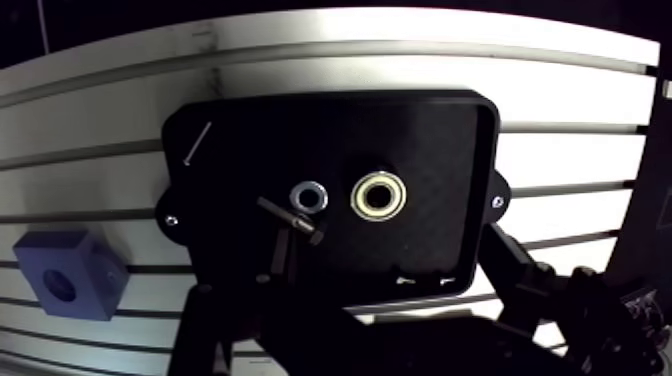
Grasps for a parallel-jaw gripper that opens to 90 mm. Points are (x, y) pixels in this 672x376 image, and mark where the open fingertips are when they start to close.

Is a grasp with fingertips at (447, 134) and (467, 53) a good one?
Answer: Yes

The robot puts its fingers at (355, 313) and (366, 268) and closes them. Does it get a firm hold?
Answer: Yes

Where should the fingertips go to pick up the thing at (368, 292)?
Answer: [[408, 197], [522, 180]]

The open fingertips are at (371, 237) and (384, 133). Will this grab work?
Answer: Yes

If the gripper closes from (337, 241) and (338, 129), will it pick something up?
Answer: No

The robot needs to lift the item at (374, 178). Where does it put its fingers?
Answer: [[335, 207], [415, 171]]

